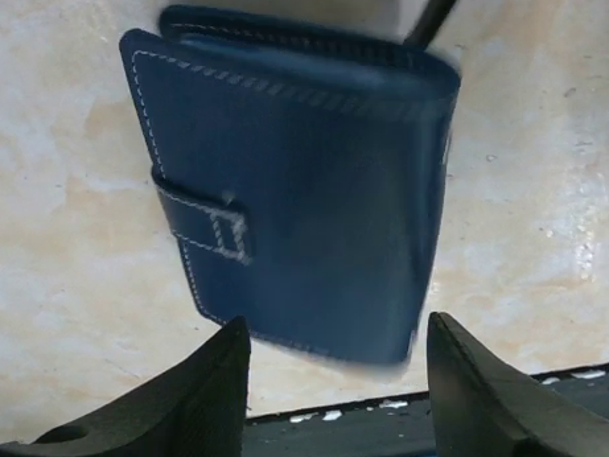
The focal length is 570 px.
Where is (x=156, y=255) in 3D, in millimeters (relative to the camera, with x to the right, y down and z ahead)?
(-52, 10, 207)

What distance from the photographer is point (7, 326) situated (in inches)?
9.44

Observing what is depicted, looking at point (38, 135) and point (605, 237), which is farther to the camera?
point (605, 237)

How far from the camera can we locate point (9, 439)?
313 millimetres

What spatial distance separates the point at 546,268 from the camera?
207 millimetres

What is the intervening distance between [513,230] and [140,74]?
0.13m

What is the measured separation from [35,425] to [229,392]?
23.5cm

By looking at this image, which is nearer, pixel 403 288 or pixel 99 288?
pixel 403 288

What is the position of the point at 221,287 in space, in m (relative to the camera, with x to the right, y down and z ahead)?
(-0.026, 0.018, 0.179)

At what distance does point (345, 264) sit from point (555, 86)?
76 mm

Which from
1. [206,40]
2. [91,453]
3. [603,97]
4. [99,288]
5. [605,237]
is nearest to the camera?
[91,453]

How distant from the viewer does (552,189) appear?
0.591ft

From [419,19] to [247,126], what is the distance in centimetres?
5.2

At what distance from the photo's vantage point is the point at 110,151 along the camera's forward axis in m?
0.17

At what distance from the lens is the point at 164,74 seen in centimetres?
13.4

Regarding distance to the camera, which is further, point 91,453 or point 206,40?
point 206,40

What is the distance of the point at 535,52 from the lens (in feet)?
0.49

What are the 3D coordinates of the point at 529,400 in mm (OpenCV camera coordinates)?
(36, 27, 87)

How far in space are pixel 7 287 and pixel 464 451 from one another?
18.7 cm

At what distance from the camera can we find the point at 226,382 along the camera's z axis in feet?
0.38

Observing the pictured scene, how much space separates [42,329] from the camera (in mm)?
240

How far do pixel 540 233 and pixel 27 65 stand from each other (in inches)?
6.52

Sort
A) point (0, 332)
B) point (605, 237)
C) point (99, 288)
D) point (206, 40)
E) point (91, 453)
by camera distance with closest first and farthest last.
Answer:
point (91, 453)
point (206, 40)
point (605, 237)
point (99, 288)
point (0, 332)
